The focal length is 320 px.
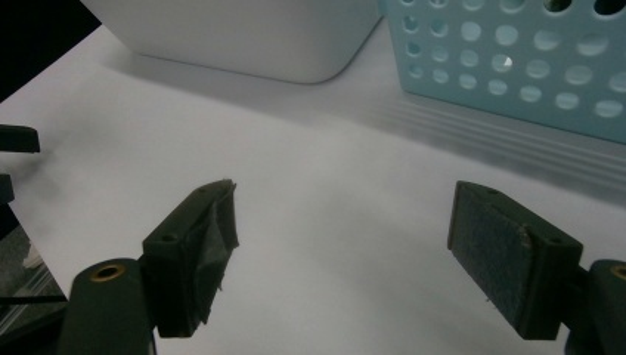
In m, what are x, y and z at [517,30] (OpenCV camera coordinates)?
(0.086, -0.062, 0.133)

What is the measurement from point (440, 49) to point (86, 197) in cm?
27.4

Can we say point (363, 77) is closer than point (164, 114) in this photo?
Yes

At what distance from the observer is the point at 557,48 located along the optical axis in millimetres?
130

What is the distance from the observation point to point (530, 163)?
15.9 centimetres

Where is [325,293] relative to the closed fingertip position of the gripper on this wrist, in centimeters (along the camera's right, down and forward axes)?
(-0.2, 4.8, 4.5)

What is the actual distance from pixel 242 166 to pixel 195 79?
0.421 ft

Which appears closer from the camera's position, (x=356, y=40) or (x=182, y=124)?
(x=356, y=40)

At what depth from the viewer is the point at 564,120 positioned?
0.507 feet

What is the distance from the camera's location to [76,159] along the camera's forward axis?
28.7cm

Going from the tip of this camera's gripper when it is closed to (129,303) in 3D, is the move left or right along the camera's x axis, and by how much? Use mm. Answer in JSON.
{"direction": "left", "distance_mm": 41}

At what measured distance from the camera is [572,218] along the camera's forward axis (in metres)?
0.14

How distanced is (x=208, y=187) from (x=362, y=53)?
0.19m

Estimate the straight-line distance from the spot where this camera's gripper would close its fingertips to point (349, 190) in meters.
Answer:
0.07

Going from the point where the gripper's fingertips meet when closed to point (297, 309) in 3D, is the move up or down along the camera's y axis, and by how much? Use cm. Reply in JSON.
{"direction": "down", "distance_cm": 5.6}

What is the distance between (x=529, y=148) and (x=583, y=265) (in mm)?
61

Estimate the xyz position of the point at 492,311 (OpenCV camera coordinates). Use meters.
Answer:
(0.075, 0.055, 0.132)

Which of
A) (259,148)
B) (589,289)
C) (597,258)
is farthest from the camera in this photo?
(259,148)

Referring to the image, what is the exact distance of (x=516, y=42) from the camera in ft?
0.45

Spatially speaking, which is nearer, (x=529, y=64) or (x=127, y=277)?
(x=127, y=277)

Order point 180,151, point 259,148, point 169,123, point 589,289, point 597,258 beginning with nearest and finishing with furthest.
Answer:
point 589,289 < point 597,258 < point 259,148 < point 180,151 < point 169,123

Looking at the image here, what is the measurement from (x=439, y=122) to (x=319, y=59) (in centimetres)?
9.0

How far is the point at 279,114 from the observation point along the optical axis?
0.23m

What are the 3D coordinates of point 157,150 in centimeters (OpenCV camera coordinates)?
(-12.5, -2.3, 25.8)

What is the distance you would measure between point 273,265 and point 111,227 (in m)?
0.13

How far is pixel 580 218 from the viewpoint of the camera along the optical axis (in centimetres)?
14.0

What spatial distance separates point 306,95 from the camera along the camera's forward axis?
9.32 inches
